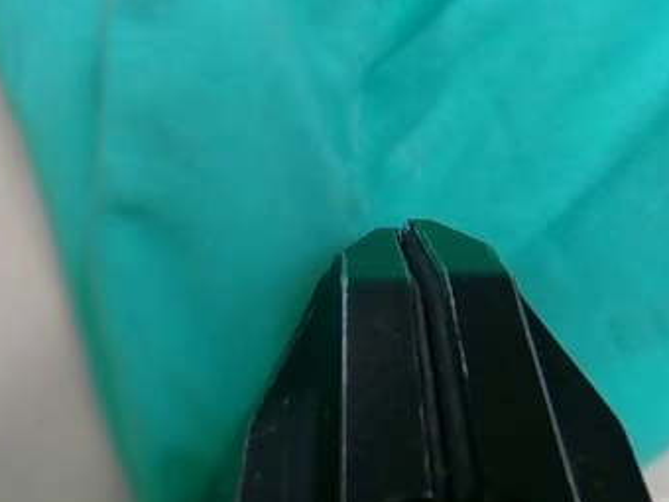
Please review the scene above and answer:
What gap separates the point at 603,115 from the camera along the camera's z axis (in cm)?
11.0

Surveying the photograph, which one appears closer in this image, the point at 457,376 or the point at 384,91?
the point at 457,376

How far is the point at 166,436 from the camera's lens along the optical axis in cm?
8.4

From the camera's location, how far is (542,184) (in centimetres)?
10.5

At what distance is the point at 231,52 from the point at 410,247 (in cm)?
3.7

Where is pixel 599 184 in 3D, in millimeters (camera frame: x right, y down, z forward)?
(37, -9, 106)

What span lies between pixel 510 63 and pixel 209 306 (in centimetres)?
5.7

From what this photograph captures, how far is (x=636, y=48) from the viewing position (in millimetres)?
114

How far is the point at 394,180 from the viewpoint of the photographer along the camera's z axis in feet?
0.343

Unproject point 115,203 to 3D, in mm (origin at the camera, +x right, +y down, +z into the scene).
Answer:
(-25, -6, 90)

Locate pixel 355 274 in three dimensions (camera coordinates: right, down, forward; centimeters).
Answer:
(0.2, 0.2, 7.3)

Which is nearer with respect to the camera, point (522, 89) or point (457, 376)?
point (457, 376)

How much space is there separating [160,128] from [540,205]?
0.166ft

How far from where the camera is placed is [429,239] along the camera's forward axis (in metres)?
0.081

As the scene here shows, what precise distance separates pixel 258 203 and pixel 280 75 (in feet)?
0.061

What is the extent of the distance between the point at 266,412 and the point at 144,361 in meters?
0.025

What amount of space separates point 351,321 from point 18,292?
2.06 inches

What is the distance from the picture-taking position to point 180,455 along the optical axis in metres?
0.083

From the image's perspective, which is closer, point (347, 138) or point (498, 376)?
point (498, 376)

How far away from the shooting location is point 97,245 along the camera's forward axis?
0.090 m

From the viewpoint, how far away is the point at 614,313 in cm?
9.7
